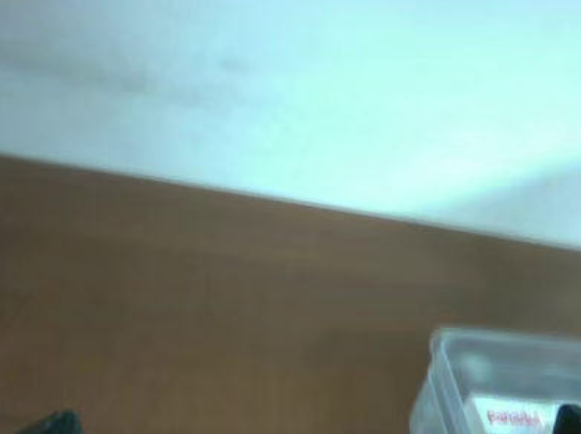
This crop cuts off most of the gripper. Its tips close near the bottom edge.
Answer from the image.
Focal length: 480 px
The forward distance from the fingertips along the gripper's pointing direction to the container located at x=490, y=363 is 0.256 m.
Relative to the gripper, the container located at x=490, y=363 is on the right.
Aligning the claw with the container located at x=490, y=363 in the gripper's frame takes 0.142 m to the right and 0.182 m down.
